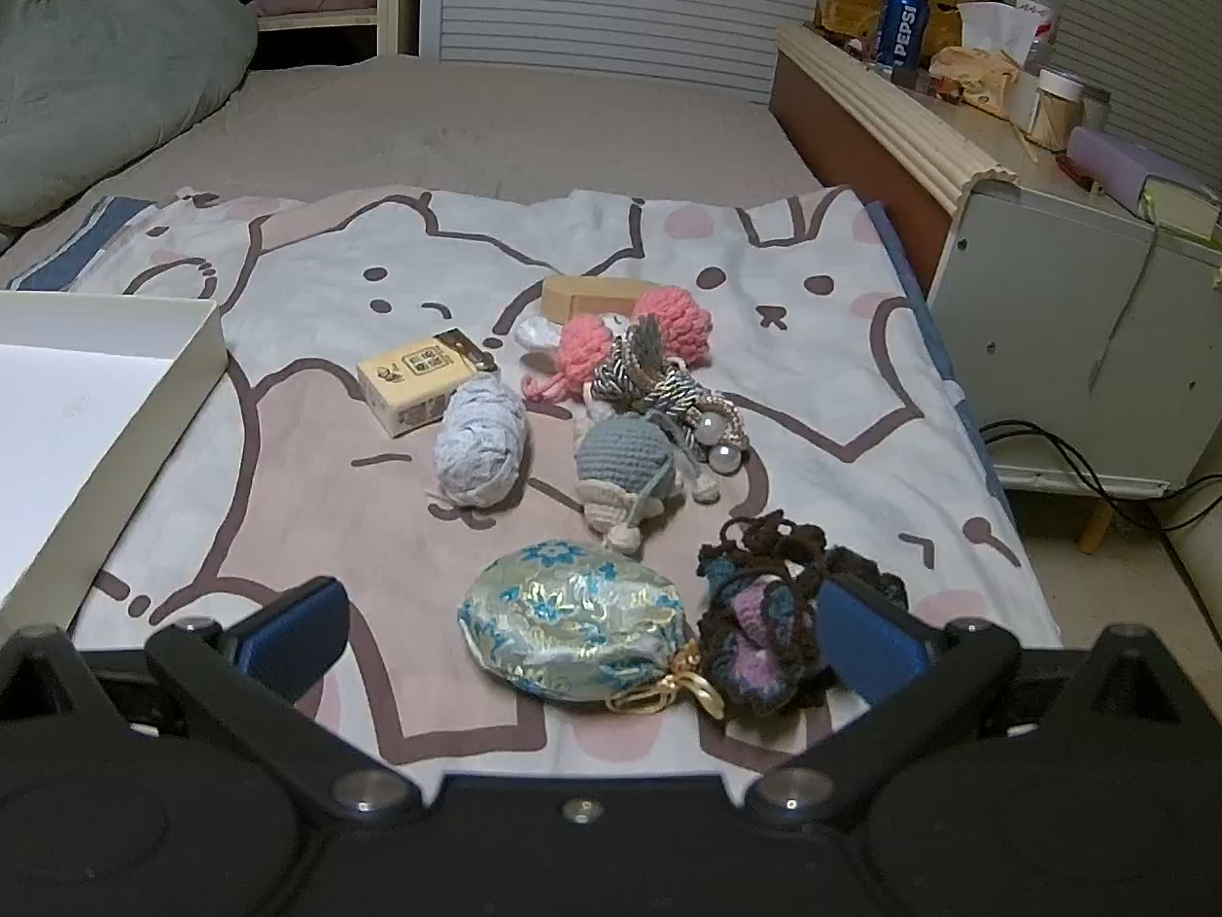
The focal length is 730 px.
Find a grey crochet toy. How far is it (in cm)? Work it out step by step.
Position in the image: (624, 458)
Edge pixels: (596, 420), (659, 515)
Span in the image = sqrt((659 - 596)^2 + (515 - 420)^2) = 114 px
Real span ≈ 5.7 cm
Distance = focal length * real span / span in the image = 730 * 5.7 / 114 = 36.5 cm
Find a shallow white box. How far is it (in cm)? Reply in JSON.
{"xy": [19, 414], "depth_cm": 39.0}
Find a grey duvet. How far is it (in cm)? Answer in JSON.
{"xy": [19, 85], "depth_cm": 68.8}
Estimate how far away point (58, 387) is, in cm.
41.7
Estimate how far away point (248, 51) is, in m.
1.021
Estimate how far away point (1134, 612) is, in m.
0.594
